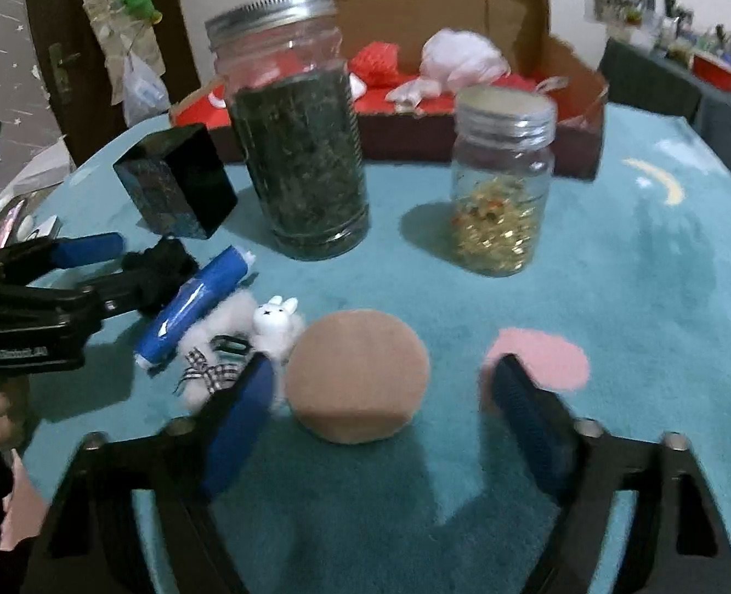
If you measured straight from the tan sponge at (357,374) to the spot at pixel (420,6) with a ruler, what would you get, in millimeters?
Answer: 429 millimeters
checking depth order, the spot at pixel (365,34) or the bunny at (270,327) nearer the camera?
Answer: the bunny at (270,327)
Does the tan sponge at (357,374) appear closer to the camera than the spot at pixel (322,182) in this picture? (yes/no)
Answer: yes
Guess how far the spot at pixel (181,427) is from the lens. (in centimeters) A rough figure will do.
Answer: 7 centimeters
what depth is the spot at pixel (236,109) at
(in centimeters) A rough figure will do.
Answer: 12 centimeters
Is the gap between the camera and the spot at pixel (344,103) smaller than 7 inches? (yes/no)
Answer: yes
